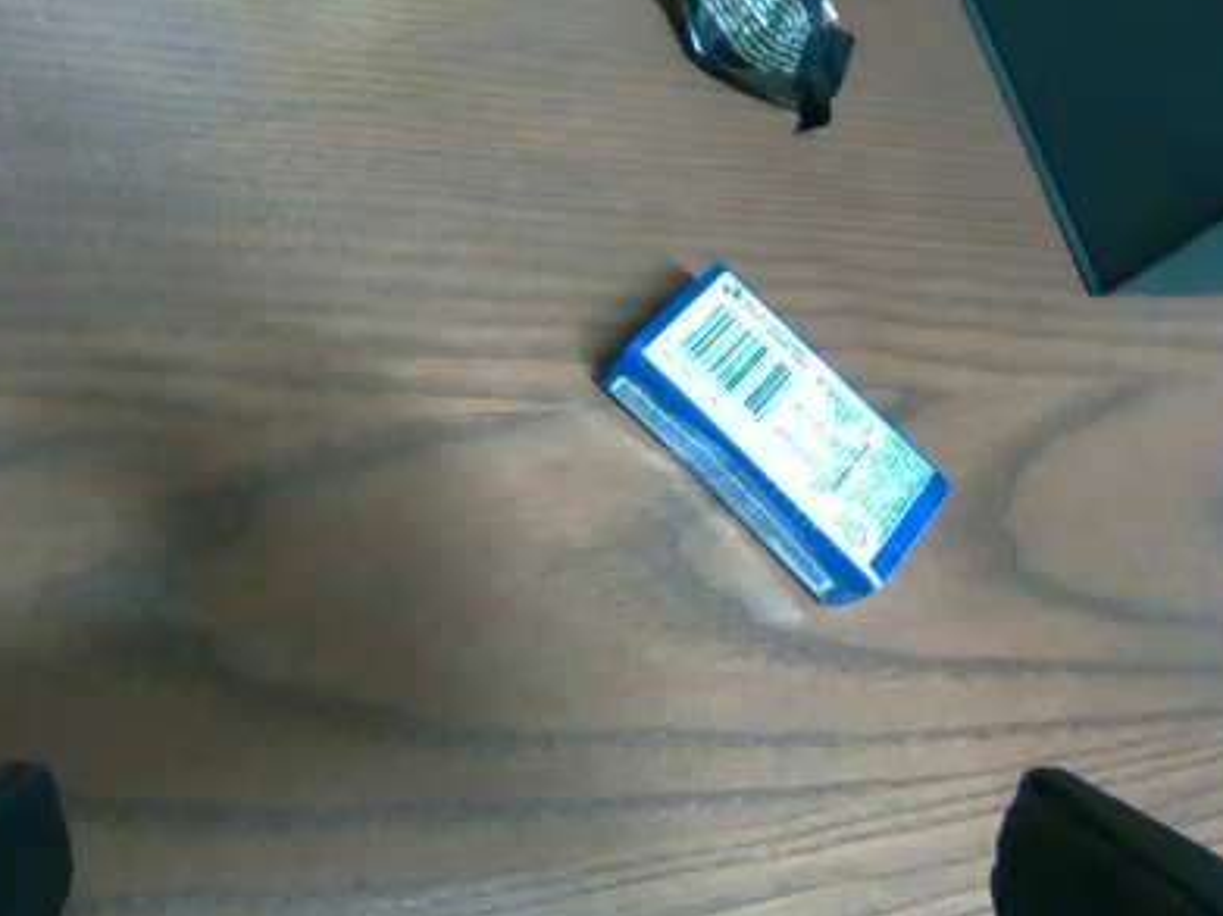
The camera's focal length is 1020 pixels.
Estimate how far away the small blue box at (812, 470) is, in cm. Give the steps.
Real size ≈ 7.4 cm
Edges: (662, 319), (900, 558)
Apparent size = sqrt((900 - 662)^2 + (558 - 319)^2) = 337 px
Depth = focal length * real size / apparent size = 1020 * 7.4 / 337 = 22.4 cm
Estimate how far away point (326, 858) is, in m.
0.186
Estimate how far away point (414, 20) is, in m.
0.265
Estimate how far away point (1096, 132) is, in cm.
29.7
